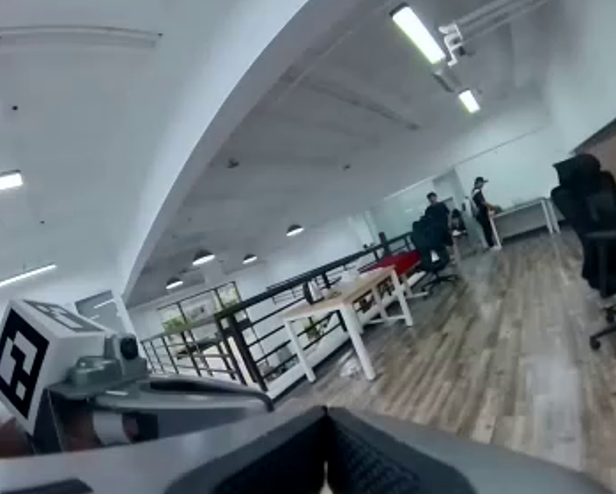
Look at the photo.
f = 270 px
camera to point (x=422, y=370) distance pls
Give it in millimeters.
Around 1805 millimeters.
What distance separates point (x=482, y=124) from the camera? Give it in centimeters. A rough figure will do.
It's 361 centimeters away.
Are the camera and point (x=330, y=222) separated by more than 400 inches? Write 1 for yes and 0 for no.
0
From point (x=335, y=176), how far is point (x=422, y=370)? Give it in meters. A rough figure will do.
Looks like 3.42 meters.
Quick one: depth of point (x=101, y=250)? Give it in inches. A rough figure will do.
Roughly 156 inches from the viewpoint.
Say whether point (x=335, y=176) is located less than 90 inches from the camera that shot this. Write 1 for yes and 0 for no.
0
